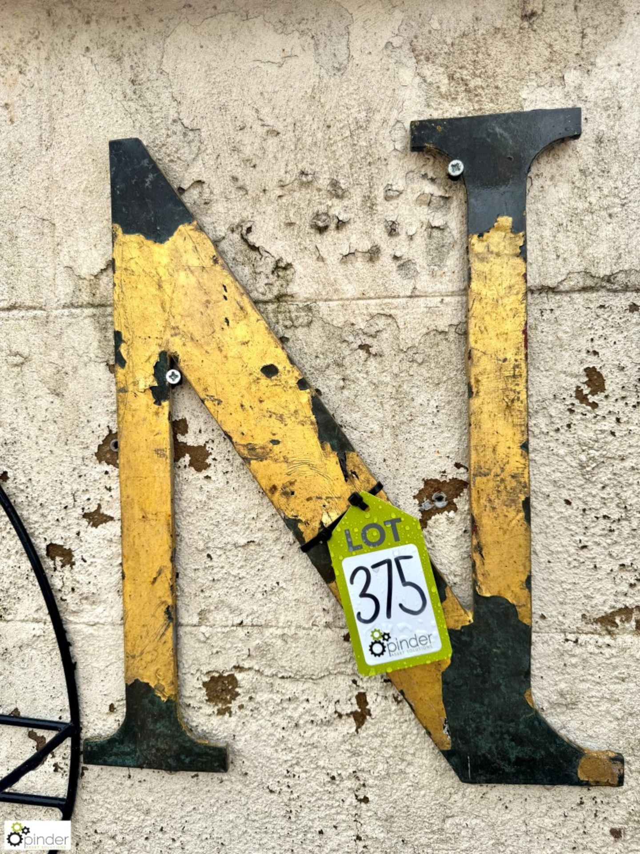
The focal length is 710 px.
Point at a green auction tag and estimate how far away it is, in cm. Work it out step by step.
Position in the image: (386, 589)
Opposite edges: (362, 492), (407, 666)
Span in pixels = sqrt((407 - 362)^2 + (666 - 492)^2) = 180 px
Actual span: about 13.0 cm
Distance = focal length * actual span / span in pixels = 710 * 13.0 / 180 = 51.3 cm
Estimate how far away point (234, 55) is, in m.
0.561
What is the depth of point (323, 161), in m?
0.555
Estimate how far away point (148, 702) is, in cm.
55.0
